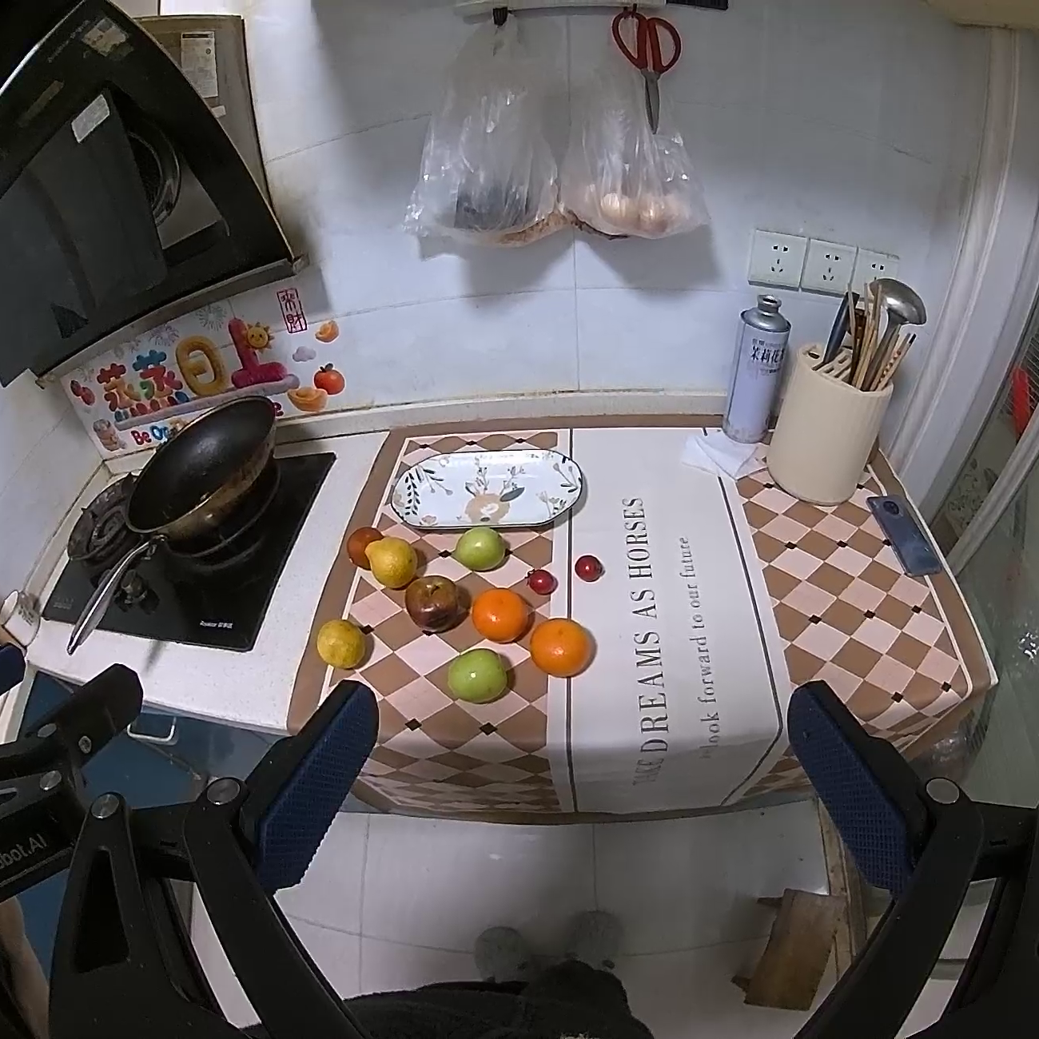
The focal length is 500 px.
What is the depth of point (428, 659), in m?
0.537
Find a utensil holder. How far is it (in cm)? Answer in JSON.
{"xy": [827, 423], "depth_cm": 58.8}
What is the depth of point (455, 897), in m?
0.931
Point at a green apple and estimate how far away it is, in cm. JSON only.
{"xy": [476, 676], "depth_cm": 47.7}
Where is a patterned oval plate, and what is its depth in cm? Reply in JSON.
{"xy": [467, 488], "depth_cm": 71.4}
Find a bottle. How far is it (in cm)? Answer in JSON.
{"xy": [766, 333], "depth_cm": 63.5}
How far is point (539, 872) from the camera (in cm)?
98.3
